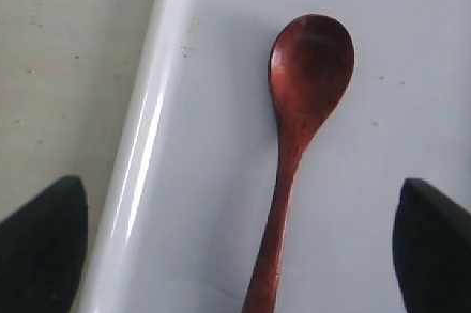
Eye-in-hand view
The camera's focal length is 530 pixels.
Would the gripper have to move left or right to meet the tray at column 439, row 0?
Going by the photo, right.
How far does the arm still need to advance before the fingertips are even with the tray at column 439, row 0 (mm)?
Roughly 192 mm ahead of the tips.
